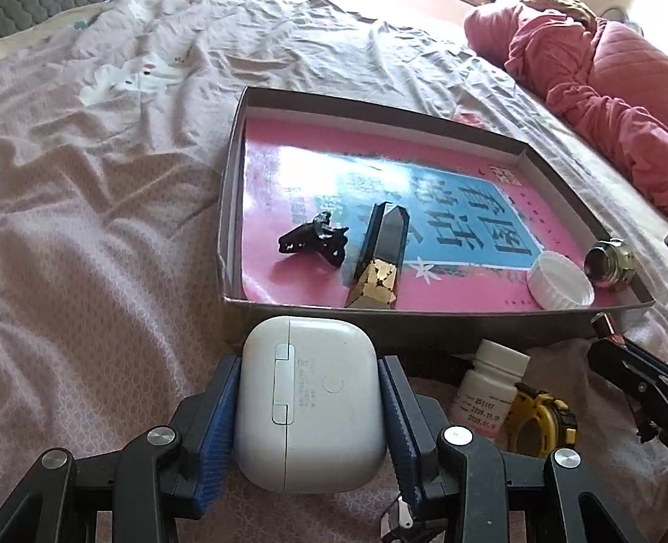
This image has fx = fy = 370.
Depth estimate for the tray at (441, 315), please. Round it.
Estimated at 15 centimeters.
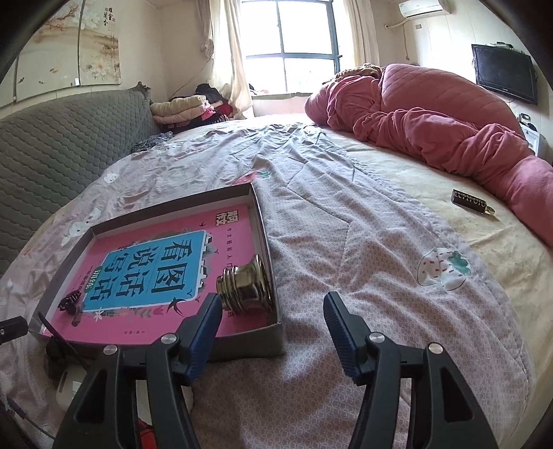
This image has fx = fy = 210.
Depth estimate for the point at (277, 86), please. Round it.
Estimated at 271 centimeters.
